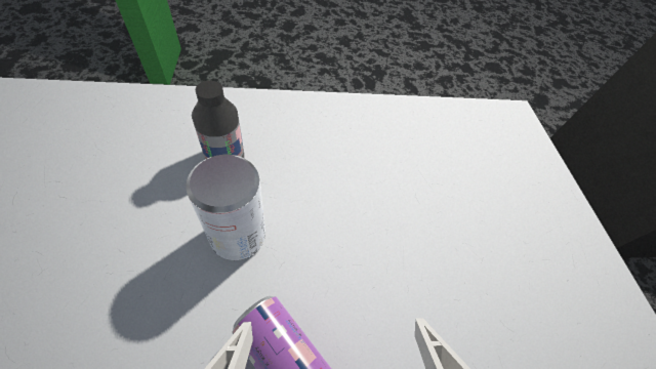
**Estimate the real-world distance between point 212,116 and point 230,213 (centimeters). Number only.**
14.2

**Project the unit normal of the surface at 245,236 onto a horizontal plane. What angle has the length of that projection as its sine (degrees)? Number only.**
90

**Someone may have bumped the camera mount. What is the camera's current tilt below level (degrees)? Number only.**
55

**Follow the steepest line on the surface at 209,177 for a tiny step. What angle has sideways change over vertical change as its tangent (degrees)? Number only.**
90

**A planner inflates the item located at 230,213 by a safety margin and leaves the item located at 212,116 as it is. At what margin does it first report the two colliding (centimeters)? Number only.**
6.7

